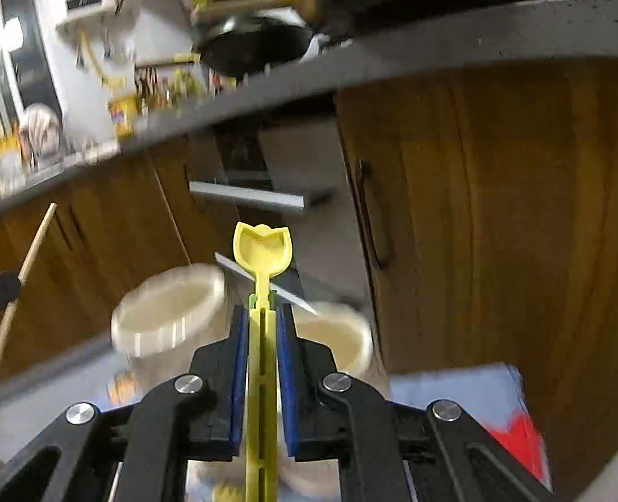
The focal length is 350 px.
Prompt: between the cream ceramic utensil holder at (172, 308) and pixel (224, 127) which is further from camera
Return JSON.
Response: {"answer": "pixel (224, 127)"}

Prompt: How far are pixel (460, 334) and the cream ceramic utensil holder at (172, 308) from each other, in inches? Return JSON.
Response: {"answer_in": 13.6}

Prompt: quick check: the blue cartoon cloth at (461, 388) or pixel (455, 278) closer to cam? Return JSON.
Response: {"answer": "blue cartoon cloth at (461, 388)"}

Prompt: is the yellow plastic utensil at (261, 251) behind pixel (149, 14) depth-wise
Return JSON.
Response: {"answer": false}

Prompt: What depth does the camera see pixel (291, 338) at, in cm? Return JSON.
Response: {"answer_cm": 10.4}

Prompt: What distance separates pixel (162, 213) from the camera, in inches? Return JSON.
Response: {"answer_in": 51.3}

